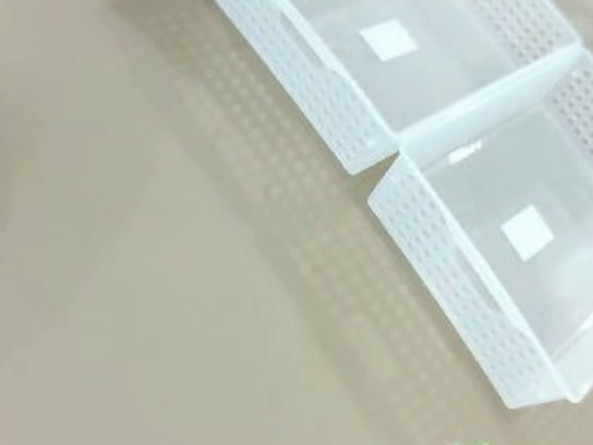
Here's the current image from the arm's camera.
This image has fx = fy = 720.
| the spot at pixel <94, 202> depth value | 465 millimeters |
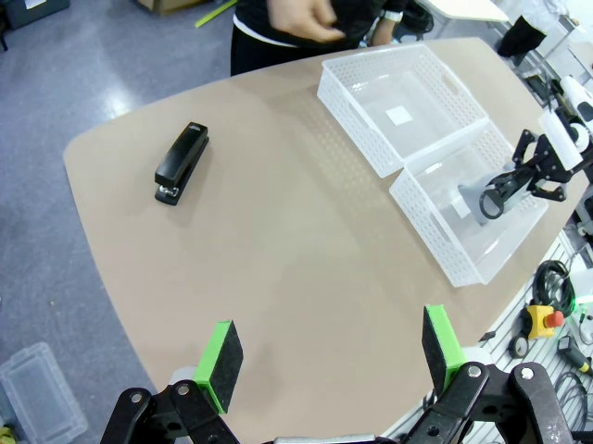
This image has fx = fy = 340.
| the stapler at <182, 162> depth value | 404 millimeters |
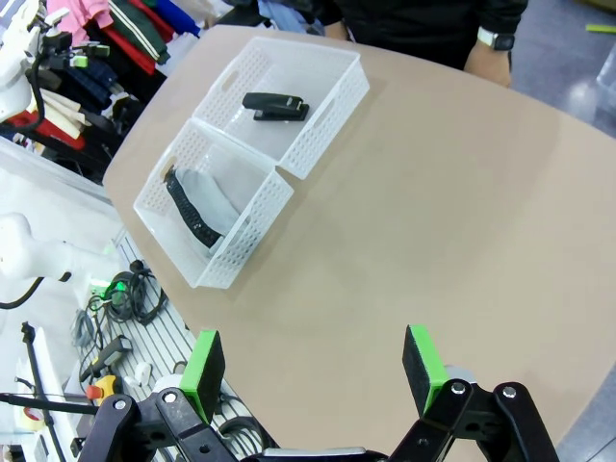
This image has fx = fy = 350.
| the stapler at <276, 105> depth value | 570 millimeters |
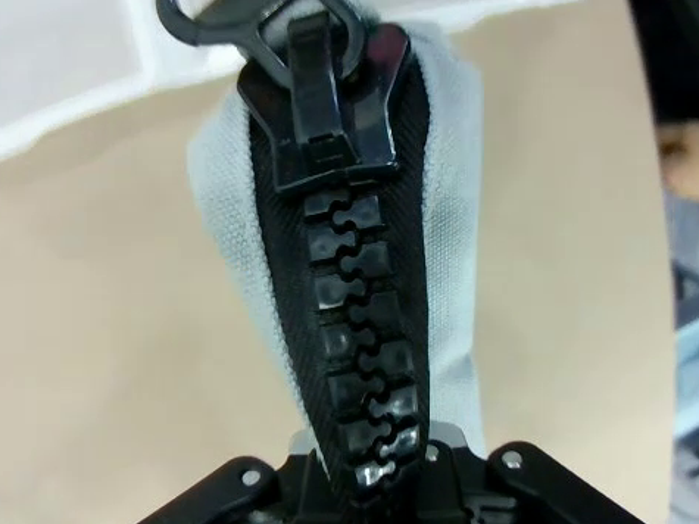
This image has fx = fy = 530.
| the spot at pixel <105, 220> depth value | 304 millimeters |
